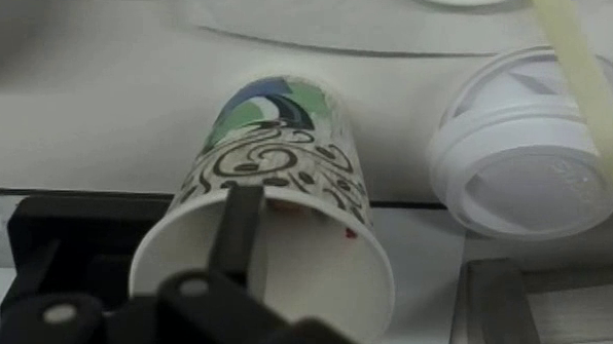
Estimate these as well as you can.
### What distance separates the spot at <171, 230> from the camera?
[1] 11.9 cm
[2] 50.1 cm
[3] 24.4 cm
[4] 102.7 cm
3

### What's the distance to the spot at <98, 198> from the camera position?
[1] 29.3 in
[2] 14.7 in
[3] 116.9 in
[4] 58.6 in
2

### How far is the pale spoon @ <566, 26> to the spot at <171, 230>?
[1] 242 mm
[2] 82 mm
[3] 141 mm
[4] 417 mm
3

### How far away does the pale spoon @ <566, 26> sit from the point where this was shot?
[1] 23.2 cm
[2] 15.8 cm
1

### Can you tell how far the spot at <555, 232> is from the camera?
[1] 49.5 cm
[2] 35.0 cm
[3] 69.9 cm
2

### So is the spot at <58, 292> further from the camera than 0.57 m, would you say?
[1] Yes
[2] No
2

